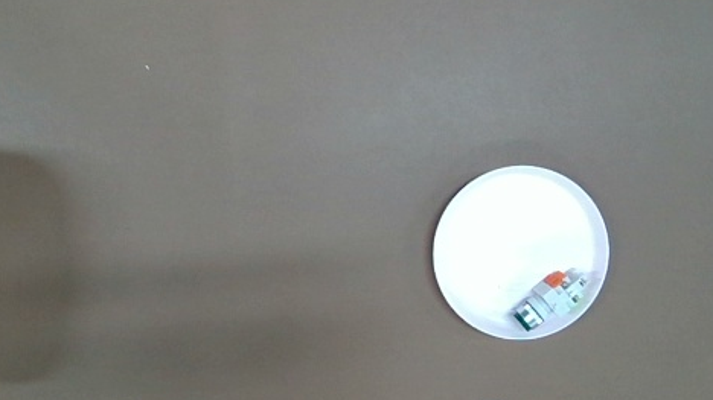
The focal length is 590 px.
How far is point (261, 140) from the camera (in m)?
0.637
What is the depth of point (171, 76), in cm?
63.5
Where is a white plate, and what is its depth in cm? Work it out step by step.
Location: (505, 236)
Opposite edges: (431, 253), (608, 253)
Size in the image = 608 - 431 = 177 px
Real size ≈ 18.7 cm
Distance = focal length * real size / size in the image = 590 * 18.7 / 177 = 62.3 cm
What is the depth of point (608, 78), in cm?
62.4
